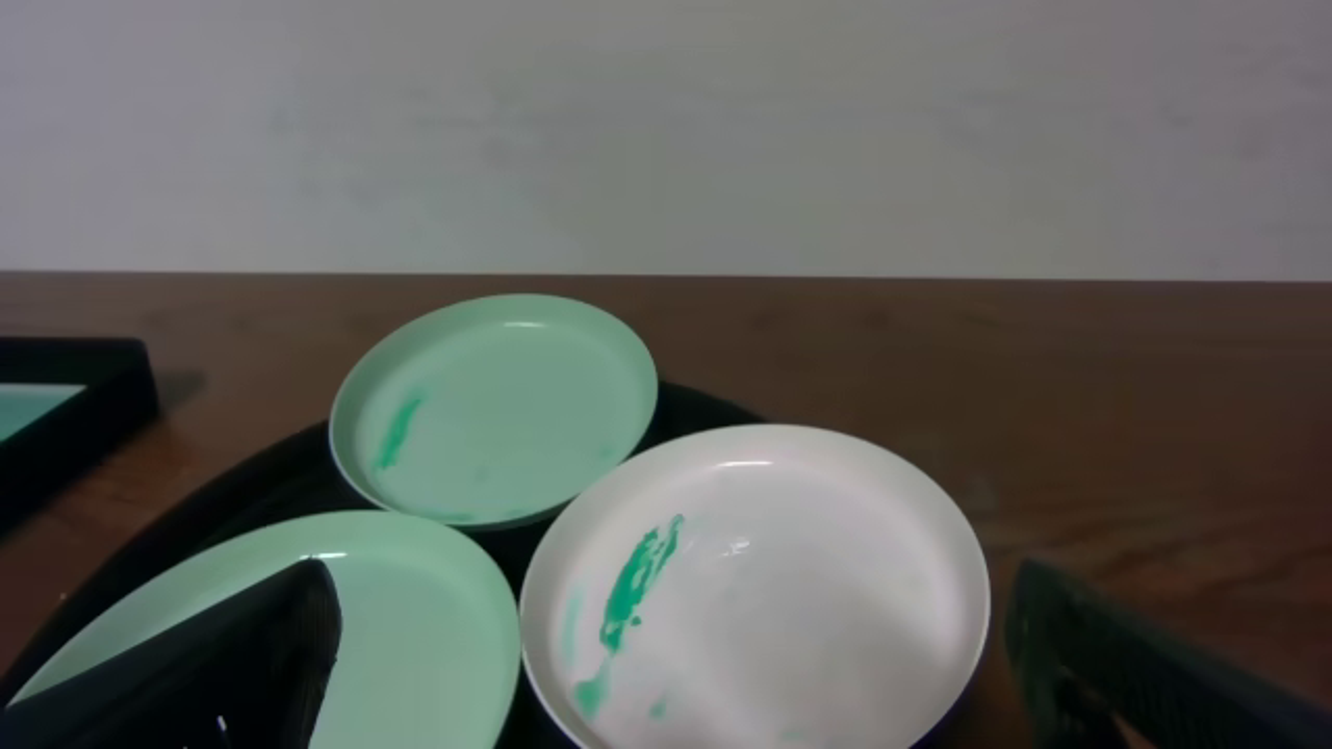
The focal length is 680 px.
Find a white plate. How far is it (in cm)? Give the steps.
Location: (775, 625)
Edges: (525, 586), (987, 586)
Size in pixels = 987 - 525 = 462 px
True size ≈ 18.1 cm
Distance from the camera = focal length * true size / size in pixels = 680 * 18.1 / 462 = 26.6 cm
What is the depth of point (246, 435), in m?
0.43
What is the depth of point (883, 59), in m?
0.51
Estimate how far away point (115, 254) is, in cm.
68.0
